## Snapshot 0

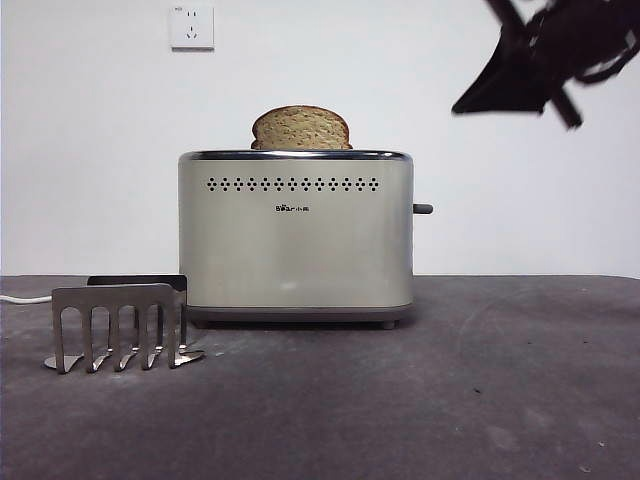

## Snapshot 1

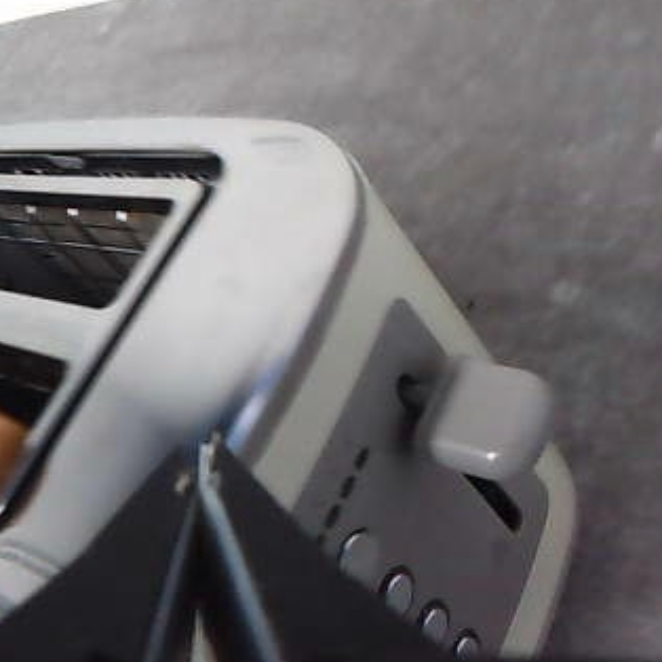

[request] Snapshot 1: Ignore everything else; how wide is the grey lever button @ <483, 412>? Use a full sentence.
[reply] A grasp on the grey lever button @ <483, 412> requires a jaw opening of about 28 mm.
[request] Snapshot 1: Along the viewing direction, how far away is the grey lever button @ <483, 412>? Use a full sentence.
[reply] Seen from the camera, the grey lever button @ <483, 412> lies at a depth of 216 mm.
